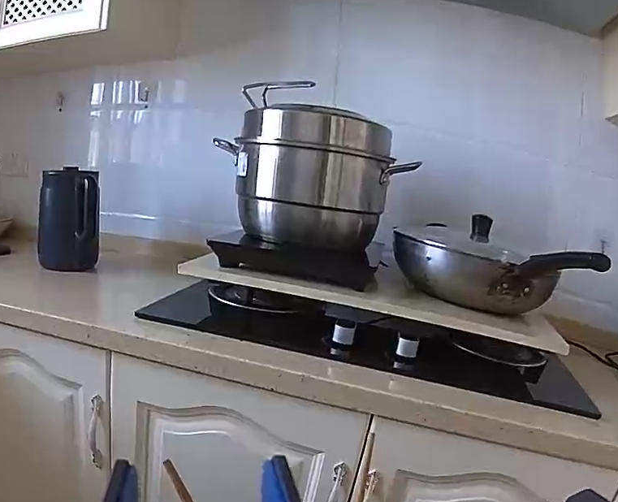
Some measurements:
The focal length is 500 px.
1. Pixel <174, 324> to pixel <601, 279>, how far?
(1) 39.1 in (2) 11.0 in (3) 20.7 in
1
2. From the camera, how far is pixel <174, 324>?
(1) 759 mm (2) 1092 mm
1
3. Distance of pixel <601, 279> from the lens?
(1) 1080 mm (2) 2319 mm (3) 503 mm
1
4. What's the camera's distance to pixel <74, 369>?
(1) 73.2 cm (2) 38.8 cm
1
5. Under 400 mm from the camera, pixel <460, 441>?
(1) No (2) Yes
1
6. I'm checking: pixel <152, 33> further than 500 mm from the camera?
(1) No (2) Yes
2
